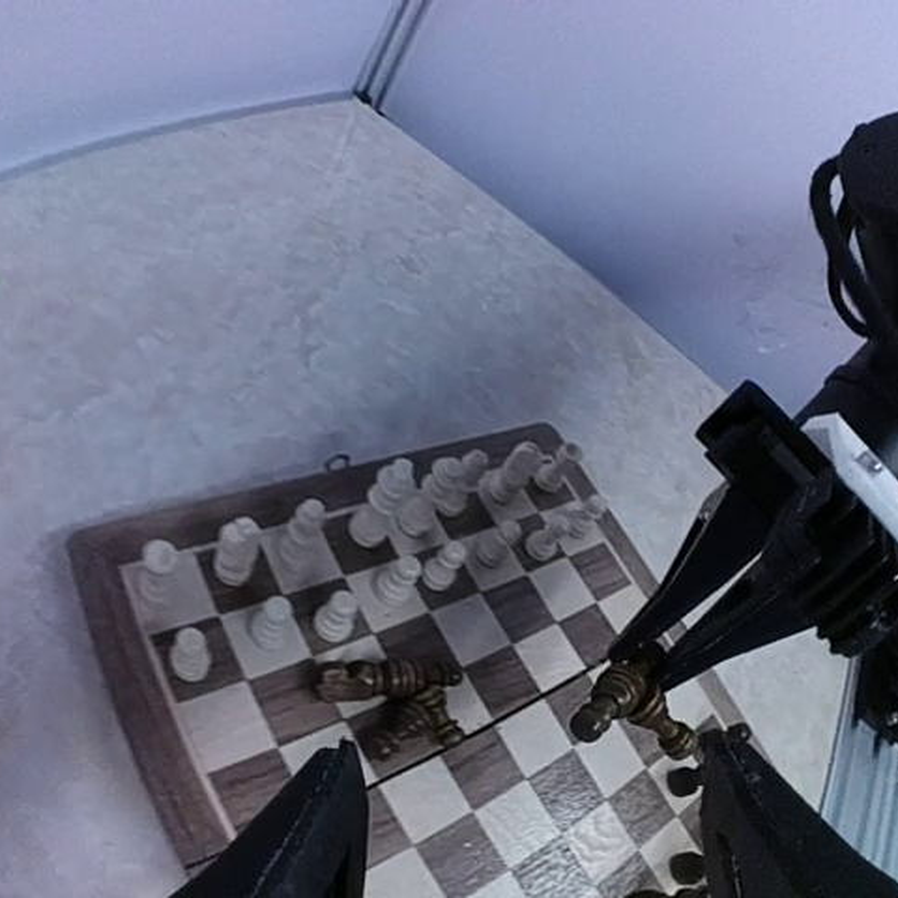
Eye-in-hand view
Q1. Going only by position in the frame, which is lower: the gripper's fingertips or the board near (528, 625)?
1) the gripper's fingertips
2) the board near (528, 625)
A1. 1

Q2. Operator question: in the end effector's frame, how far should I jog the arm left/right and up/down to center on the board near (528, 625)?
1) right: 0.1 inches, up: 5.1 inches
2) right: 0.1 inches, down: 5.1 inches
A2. 2

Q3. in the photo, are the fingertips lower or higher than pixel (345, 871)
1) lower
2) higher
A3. 2

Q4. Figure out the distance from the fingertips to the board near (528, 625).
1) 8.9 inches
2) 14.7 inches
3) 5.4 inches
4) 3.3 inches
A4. 1

